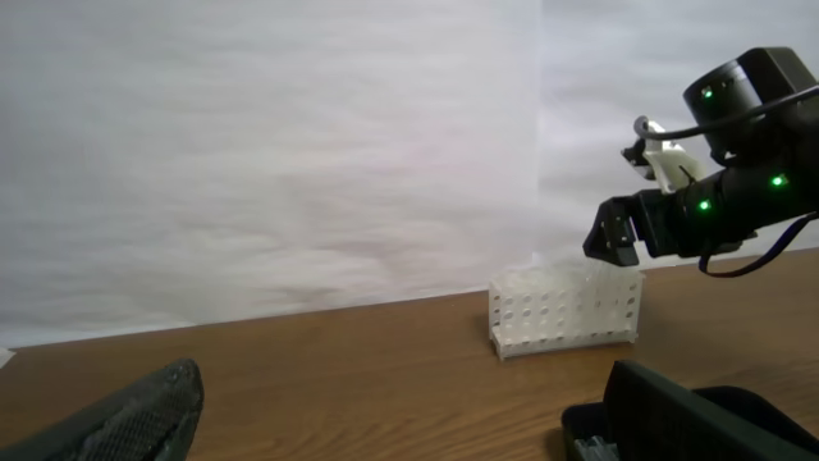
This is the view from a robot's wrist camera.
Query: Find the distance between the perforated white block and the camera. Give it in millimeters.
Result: 509 millimeters
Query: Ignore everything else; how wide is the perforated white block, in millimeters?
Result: 103 millimeters
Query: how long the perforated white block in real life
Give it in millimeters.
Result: 189 millimeters
